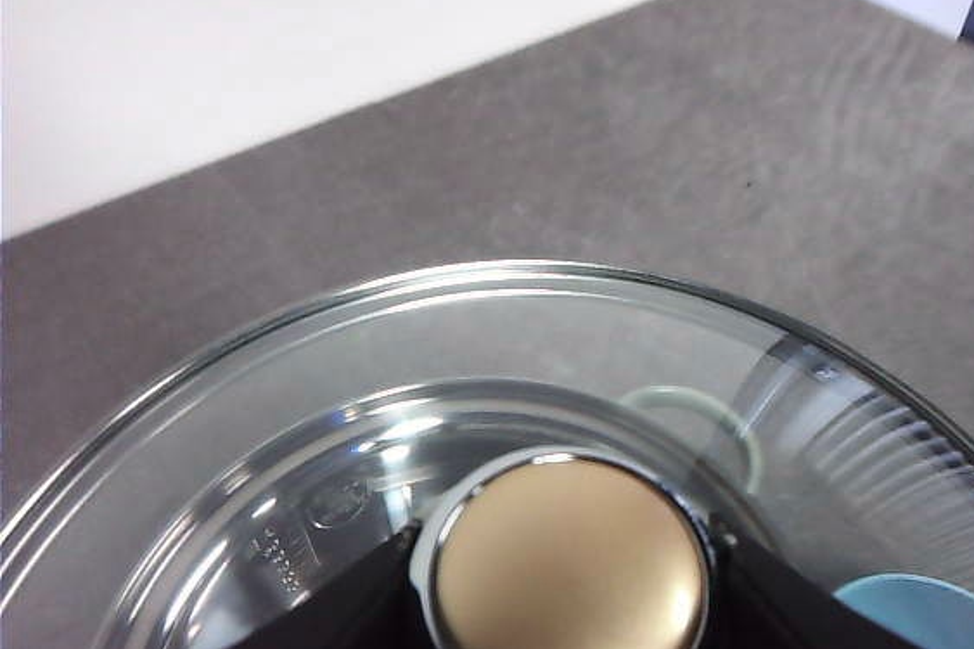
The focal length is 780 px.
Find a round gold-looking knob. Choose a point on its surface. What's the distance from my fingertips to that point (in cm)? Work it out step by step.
Where the fingertips would meet: pixel (565, 542), depth ~ 13.3 cm
Round gold-looking knob: pixel (571, 571), depth ~ 10.1 cm
Forward = object depth - fingertip depth = 10.1 - 13.3 = -3.2 cm
Right of the fingertips ~ 0.1 cm
Down from the fingertips ~ -0.3 cm
Distance = sqrt(forward**2 + right**2 + down**2) = sqrt((-3.2)**2 + 0.1**2 + (-0.3)**2) = 3.2 cm
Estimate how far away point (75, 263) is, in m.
0.567
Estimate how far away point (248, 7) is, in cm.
58.9
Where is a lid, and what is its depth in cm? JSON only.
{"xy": [324, 430], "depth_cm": 17.7}
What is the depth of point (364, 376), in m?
0.183
